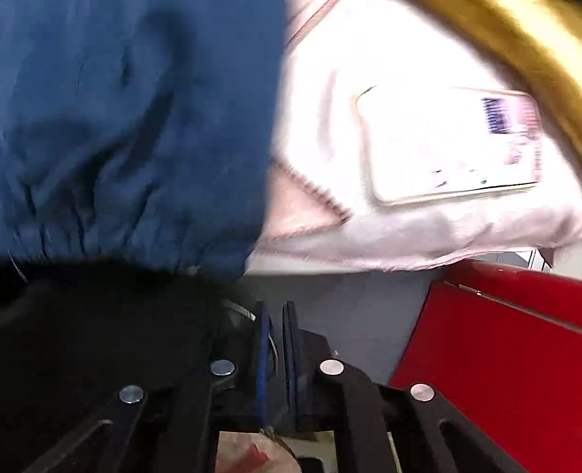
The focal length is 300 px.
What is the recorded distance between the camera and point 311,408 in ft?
0.215

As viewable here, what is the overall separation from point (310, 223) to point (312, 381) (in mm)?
81

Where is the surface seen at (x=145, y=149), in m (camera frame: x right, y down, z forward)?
(-0.060, -0.037, 0.107)

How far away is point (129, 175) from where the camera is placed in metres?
0.108

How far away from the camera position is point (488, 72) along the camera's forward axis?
13.1cm

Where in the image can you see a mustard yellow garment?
(536, 43)

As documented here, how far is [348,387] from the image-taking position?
67 mm

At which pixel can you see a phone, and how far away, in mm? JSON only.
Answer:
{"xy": [451, 144], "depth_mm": 132}

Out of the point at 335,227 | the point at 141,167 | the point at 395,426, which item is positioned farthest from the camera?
the point at 335,227

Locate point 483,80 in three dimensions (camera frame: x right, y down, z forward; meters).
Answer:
(0.118, -0.093, 0.131)

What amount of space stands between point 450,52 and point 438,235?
109mm

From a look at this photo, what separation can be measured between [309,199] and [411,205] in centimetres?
5.2

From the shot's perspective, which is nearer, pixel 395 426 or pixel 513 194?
pixel 395 426

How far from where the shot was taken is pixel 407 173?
5.25 inches

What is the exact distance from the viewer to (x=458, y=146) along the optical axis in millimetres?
132

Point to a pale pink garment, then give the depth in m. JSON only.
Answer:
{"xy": [417, 210], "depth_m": 0.140}

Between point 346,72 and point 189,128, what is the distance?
8.0 cm

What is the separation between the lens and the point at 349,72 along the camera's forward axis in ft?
0.416

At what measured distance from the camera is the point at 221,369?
7.1cm

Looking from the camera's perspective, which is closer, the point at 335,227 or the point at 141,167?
the point at 141,167
